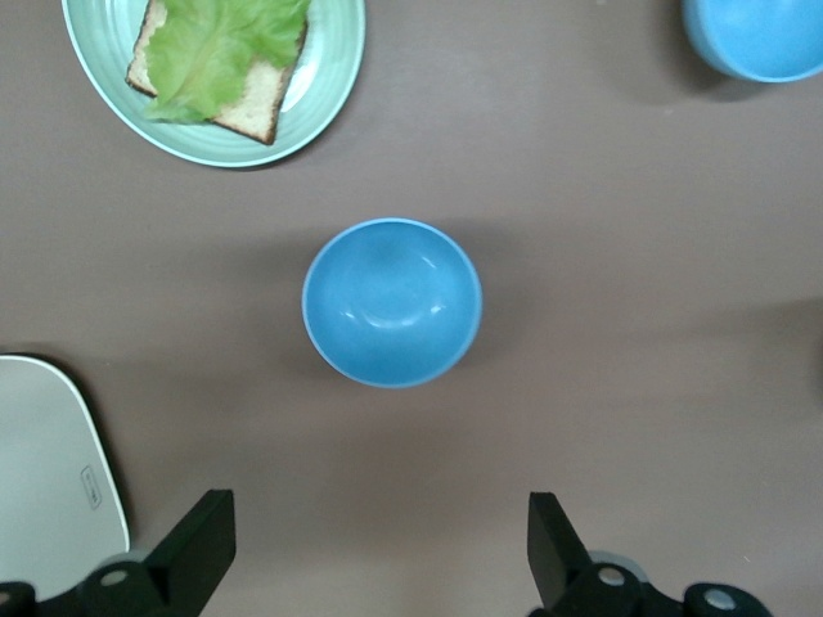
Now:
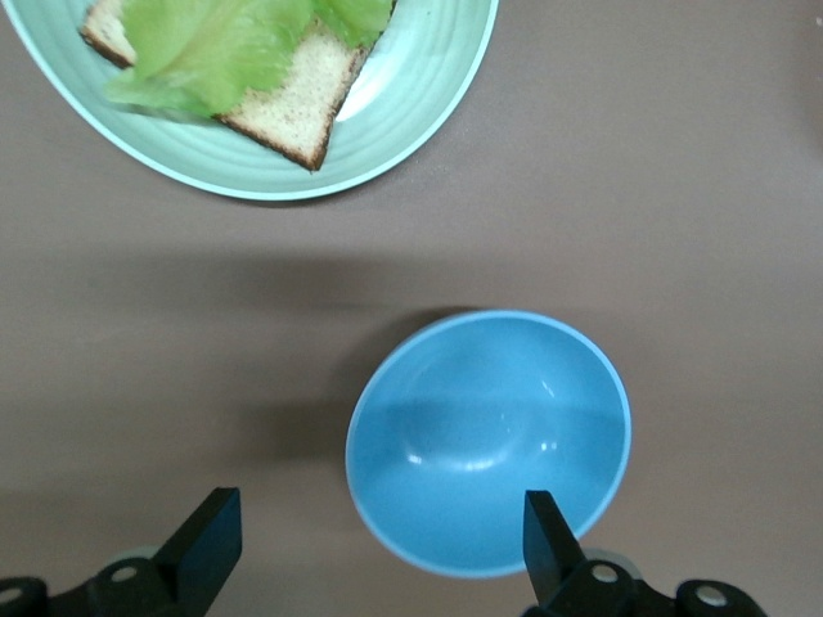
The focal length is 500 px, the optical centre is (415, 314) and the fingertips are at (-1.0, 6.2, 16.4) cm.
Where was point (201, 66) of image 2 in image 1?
[194, 91]
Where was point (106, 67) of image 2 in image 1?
[142, 98]
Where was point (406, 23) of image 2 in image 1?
[315, 44]
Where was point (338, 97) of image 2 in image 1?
[277, 98]
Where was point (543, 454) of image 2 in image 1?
[438, 312]
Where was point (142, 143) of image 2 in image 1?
[166, 140]
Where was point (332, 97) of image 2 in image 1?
[273, 99]
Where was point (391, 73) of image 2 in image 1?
[311, 78]
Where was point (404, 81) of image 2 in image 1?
[319, 82]
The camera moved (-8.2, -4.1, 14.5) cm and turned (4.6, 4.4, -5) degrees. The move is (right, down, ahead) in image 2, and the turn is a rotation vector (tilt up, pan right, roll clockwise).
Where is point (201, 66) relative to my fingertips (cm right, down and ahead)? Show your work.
Match in image 1: (194, 91)
Lens distortion: small
Without the rotation = (194, 91) rotated by (-4.6, -4.4, 5) degrees = (174, 111)
Parallax in y = 111 - 66 = 45 px
Pixels from centre = 111 - 314 = -203 px
Depth = (focal length * move down - pixels from centre * move ahead) / parallax = (500 * (-4.1) - (-203) * 14.5) / 45 = (-2050 - (-2943.5)) / 45 = 893.5 / 45 = 19.9 cm
Right of the camera = (x - centre x) * depth / focal length = (201 - 415) * 19.9 / 500 = -8.5 cm
Down from the camera = (y - centre y) * depth / focal length = (66 - 314) * 19.9 / 500 = -9.9 cm
From the fingertips = (right, down, depth) - fingertips = (-8.5, -9.9, 19.9) - (-1.0, 6.2, 16.4) = (-7.5, -16.1, 3.5) cm
Between the fingers? no
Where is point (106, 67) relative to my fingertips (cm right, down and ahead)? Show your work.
Match in image 1: (142, 98)
Lens distortion: small
Without the rotation = (142, 98) rotated by (-4.6, -4.4, 5) degrees = (119, 111)
Parallax in y = 111 - 67 = 44 px
Pixels from centre = 111 - 314 = -203 px
Depth = (focal length * move down - pixels from centre * move ahead) / parallax = (500 * (-4.1) - (-203) * 14.5) / 44 = (-2050 - (-2943.5)) / 44 = 893.5 / 44 = 20.3 cm
Right of the camera ≈ -12.8 cm
Down from the camera ≈ -10.2 cm
From the fingertips = (right, down, depth) - fingertips = (-12.8, -10.2, 20.3) - (-1.0, 6.2, 16.4) = (-11.8, -16.4, 3.9) cm
Between the fingers? no
